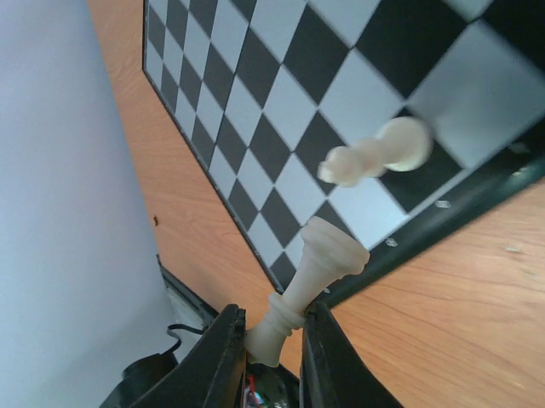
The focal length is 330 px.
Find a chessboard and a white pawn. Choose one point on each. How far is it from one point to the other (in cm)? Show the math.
Chessboard: pixel (266, 85), depth ≈ 18.0 cm
White pawn: pixel (334, 257), depth ≈ 8.5 cm
Gap across the image ≈ 8.0 cm
Depth gap = 18.0 − 8.5 = 9.5 cm
Straight-line distance = √(gap across the image² + depth gap²) = √(8.0² + 9.5²) = 12.4 cm
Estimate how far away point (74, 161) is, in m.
0.537
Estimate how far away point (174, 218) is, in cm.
45.0
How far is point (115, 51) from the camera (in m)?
0.430
